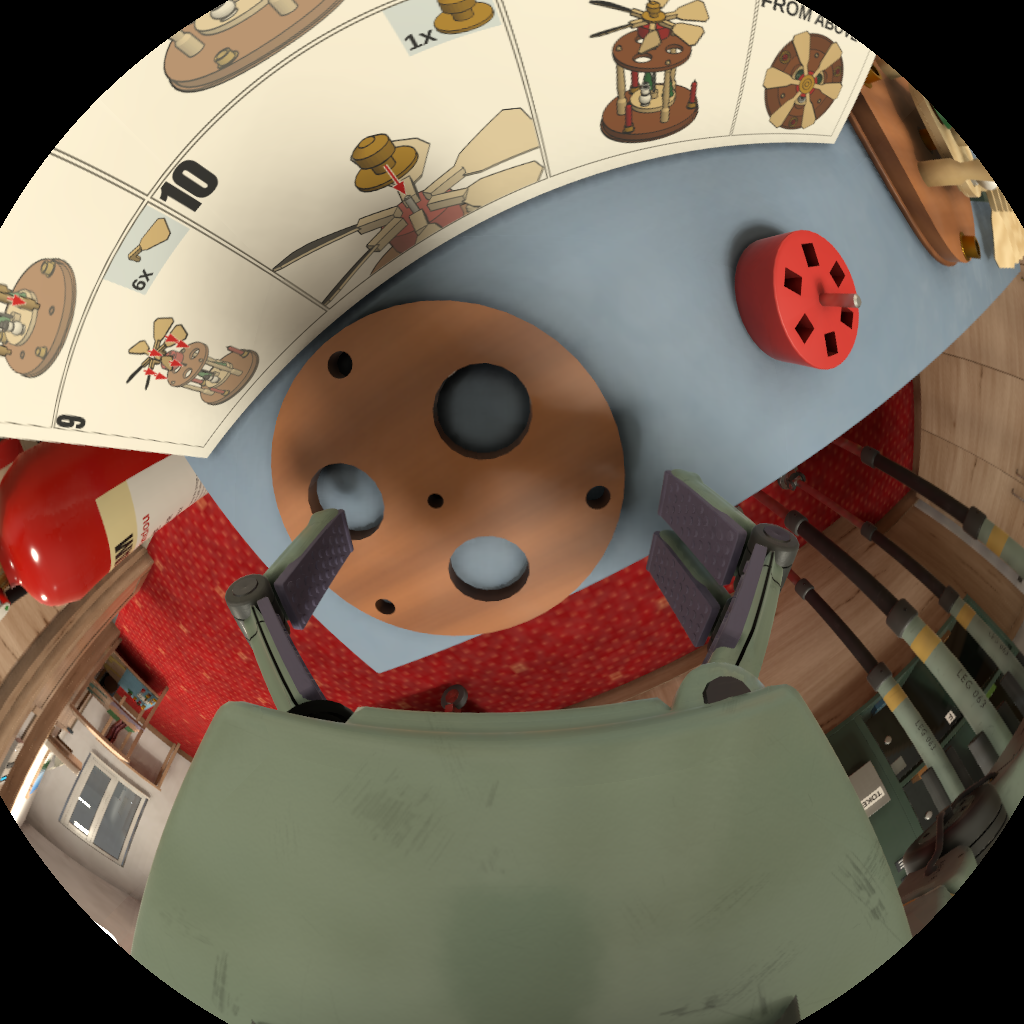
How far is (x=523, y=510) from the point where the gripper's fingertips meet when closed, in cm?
2.7

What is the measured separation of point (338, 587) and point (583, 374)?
0.527ft

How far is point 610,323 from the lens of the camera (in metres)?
0.129

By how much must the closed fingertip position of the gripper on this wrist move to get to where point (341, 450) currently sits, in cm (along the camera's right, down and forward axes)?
(-7.0, -3.2, 0.9)

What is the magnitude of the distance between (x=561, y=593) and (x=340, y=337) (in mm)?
158

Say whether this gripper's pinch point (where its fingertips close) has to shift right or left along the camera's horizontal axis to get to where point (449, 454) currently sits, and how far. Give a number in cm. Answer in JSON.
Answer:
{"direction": "left", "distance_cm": 2.2}

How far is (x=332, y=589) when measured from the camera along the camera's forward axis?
0.173 m

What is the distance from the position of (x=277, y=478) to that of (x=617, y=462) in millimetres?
158

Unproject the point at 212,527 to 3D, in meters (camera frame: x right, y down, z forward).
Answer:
(-1.115, 0.058, 0.981)

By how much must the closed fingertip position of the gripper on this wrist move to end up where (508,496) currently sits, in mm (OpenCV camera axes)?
(2, -12, 22)

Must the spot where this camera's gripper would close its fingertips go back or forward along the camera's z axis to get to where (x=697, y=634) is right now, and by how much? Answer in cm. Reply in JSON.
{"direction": "back", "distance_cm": 3.2}

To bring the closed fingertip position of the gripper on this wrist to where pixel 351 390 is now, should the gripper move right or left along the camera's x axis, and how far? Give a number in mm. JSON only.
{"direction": "left", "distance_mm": 62}

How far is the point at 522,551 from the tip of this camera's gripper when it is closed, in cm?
5.0

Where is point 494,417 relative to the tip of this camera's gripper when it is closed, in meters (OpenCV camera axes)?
(-0.004, -0.046, 0.016)

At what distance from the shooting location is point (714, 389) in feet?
0.464

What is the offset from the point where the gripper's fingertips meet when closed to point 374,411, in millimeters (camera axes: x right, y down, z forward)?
(-53, -46, 2)

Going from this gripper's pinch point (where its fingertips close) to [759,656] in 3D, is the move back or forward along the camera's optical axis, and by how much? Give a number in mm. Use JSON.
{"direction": "back", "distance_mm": 82}

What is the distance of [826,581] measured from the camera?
931mm

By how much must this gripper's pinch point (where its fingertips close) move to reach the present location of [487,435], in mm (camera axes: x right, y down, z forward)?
(-7, -38, 20)

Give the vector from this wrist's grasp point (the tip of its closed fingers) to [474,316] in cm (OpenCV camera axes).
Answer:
(-1.1, -7.9, -1.2)
